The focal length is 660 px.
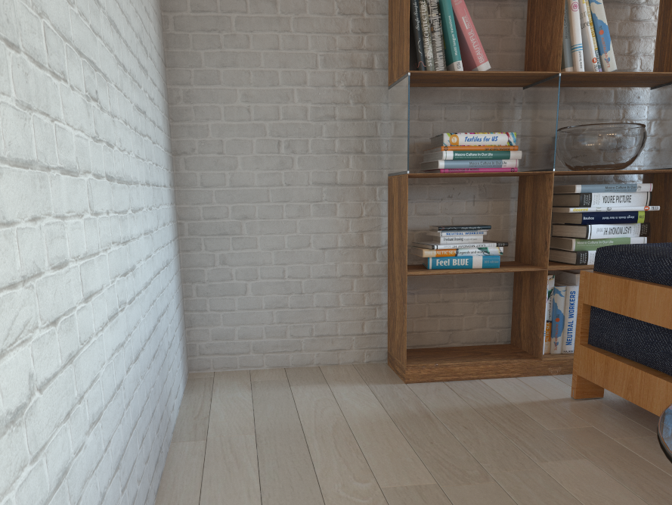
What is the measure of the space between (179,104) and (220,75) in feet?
0.75

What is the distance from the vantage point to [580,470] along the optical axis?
1.97 m

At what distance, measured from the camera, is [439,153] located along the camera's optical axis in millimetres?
3017

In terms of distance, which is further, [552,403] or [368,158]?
[368,158]

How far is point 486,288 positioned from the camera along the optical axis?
3.43m

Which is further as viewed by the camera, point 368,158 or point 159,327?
point 368,158

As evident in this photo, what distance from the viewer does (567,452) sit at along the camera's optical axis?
2.12 metres

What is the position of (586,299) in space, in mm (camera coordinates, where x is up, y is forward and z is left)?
(-186, 2624, -993)

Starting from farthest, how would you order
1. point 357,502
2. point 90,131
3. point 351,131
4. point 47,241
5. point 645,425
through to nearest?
point 351,131 > point 645,425 > point 357,502 > point 90,131 > point 47,241

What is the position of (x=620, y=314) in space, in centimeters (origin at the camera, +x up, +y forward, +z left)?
(-23, 245, -105)

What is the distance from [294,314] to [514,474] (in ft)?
5.21

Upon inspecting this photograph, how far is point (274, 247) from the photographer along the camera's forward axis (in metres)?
3.26

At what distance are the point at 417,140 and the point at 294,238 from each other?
758 mm

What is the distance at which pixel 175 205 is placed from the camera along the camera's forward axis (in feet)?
10.3

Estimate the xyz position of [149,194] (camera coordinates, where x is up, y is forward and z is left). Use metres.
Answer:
(0.18, 2.19, 0.60)

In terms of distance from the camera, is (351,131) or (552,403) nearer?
(552,403)

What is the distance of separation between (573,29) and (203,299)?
2035 millimetres

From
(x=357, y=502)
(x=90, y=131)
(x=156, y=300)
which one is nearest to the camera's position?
(x=90, y=131)

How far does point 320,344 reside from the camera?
3328 millimetres

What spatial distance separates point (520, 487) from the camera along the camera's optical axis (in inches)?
73.1

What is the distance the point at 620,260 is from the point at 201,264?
1.85 metres

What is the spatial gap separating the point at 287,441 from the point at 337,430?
8.2 inches

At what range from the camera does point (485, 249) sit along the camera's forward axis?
307 cm
